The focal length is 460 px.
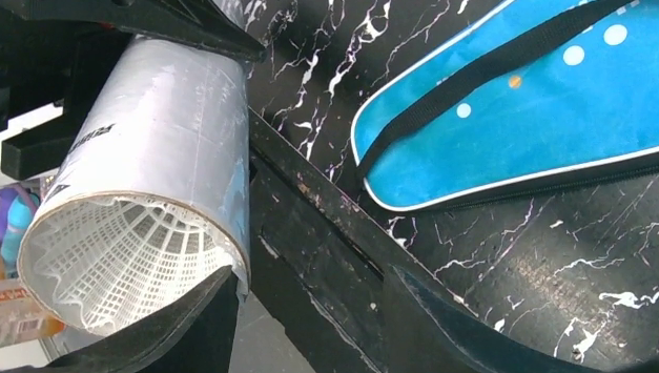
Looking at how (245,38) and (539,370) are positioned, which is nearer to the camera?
(539,370)

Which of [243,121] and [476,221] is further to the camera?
[476,221]

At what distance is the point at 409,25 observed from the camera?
0.385m

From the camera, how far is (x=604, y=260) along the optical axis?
0.980 ft

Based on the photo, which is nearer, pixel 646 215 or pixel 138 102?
pixel 138 102

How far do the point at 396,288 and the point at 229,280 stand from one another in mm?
47

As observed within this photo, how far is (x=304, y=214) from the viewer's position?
0.451 meters

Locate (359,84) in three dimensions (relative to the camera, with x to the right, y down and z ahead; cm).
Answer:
(2.7, -9.0, 41.1)

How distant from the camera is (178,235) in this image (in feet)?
0.527

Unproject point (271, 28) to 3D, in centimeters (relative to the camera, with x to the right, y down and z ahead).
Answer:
(-6.0, -16.1, 47.5)

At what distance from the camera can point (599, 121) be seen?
0.293 m

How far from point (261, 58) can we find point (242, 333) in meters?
0.339

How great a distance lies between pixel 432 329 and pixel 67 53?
222mm

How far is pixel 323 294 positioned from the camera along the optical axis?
1.416ft

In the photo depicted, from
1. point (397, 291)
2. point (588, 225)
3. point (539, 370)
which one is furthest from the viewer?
point (588, 225)

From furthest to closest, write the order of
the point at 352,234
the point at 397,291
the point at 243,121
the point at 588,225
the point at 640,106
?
1. the point at 352,234
2. the point at 588,225
3. the point at 640,106
4. the point at 243,121
5. the point at 397,291

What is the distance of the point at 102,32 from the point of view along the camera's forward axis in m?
0.238

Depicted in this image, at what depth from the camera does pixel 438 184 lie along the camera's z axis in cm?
34.7

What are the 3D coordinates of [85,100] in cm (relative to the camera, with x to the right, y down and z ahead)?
(-13.5, -4.7, 24.9)

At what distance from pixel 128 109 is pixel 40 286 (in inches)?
2.55

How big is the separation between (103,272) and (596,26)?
313 mm

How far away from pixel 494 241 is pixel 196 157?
26.0 cm

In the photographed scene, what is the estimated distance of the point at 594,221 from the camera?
303mm
